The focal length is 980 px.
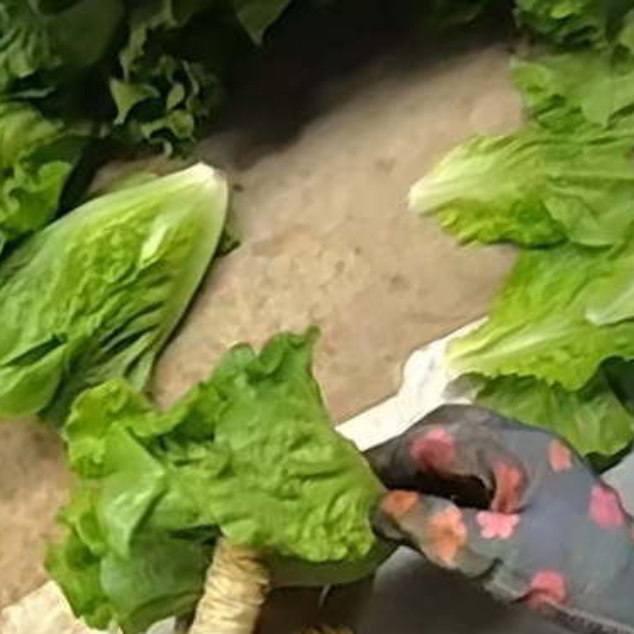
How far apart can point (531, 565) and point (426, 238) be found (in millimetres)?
225

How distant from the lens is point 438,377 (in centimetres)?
49.9

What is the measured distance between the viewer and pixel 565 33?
1.707 feet

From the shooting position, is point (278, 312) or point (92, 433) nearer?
point (92, 433)

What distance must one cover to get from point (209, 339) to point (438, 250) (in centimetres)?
12.9

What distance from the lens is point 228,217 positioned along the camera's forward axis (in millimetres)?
506

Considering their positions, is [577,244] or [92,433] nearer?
[92,433]

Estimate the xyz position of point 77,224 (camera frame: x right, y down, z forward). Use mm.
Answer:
(-113, -43, 473)

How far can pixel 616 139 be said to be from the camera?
0.52 m

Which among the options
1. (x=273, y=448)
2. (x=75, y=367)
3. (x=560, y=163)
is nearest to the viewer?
(x=273, y=448)

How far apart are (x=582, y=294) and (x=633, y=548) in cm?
18.0

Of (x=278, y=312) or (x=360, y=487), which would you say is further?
(x=278, y=312)

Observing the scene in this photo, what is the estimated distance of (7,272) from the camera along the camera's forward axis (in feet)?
1.53

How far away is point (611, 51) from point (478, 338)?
0.16 metres

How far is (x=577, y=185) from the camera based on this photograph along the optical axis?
509mm

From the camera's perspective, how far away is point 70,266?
0.47 metres

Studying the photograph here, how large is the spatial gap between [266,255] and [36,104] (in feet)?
0.44

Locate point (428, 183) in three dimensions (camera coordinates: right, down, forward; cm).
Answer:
(5.9, -6.9, 52.1)

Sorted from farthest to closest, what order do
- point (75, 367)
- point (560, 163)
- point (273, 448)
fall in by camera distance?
point (560, 163) → point (75, 367) → point (273, 448)

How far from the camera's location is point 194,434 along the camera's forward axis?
1.166ft

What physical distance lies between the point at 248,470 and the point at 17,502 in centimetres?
19.8

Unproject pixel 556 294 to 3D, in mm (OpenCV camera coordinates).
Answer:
(123, -12, 502)

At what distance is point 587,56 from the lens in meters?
0.53
